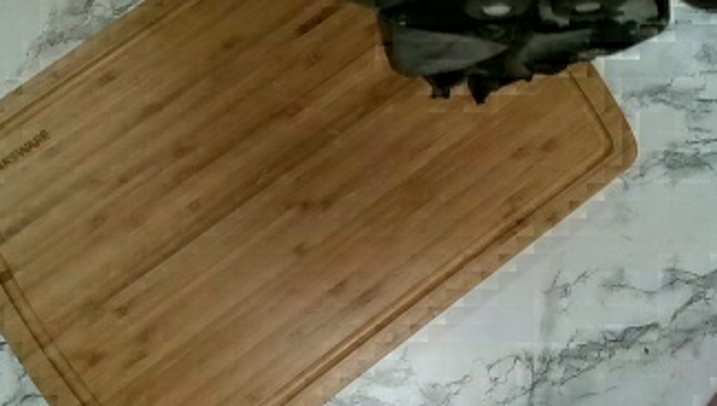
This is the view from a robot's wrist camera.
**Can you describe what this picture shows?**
A wooden cutting board with a groove around its edge lies on a white marble-patterned surface, with part of a black gripper visible at the top.

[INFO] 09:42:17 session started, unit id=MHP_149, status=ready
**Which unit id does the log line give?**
MHP_149

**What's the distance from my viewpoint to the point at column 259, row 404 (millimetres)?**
436 mm.

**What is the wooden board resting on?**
The wooden board is resting on a white surface with a grey marble pattern.

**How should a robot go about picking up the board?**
Grip it firmly by one edge and lift slowly, keeping it from sliding or tipping.

